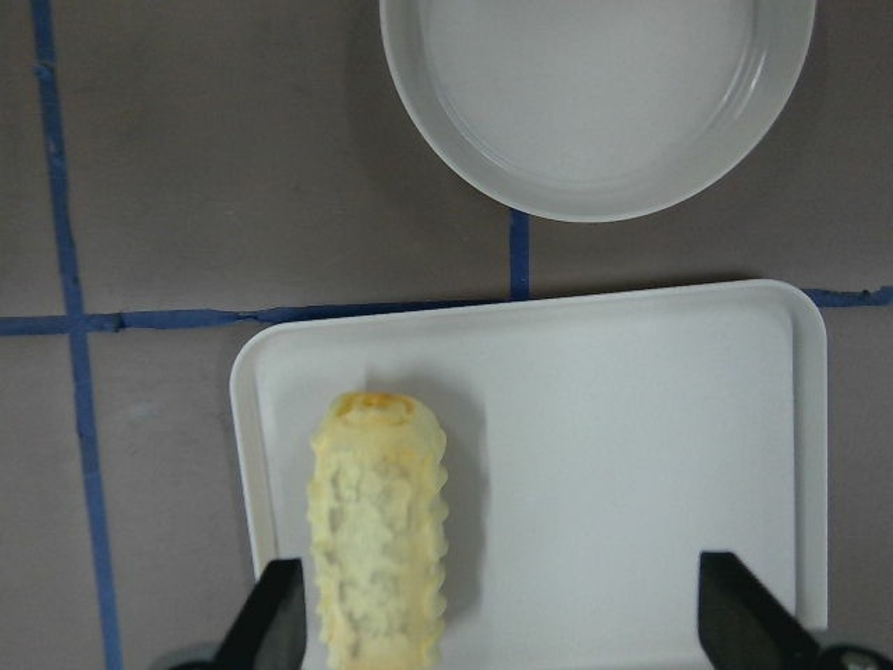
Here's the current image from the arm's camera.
In the wrist camera frame, the gripper points at the plate at [581, 110] by going up.
The lateral offset of the plate at [581, 110] from the gripper fingertips is 0.05 meters right.
The approach-axis offset between the TCP and the plate at [581, 110] is 0.14 meters.
